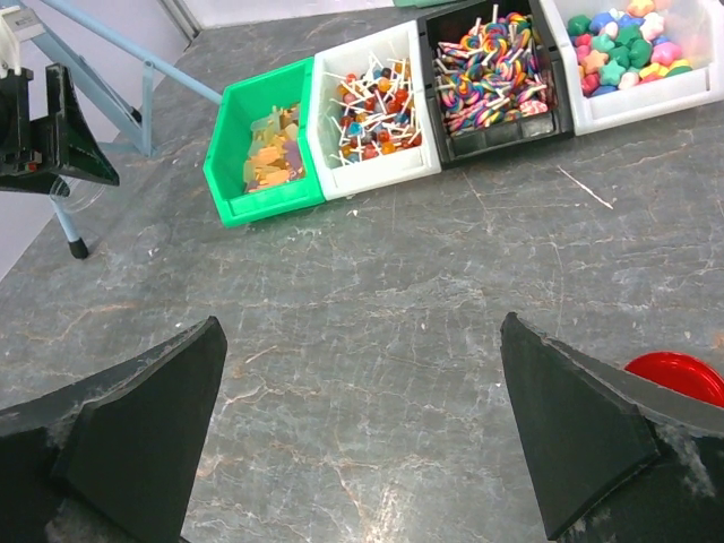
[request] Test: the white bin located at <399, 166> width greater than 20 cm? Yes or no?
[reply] No
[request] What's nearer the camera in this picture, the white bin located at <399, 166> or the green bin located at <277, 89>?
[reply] The white bin is nearer.
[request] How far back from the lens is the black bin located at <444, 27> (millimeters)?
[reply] About 522 mm.
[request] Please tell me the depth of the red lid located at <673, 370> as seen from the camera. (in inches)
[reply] About 12.5 in.
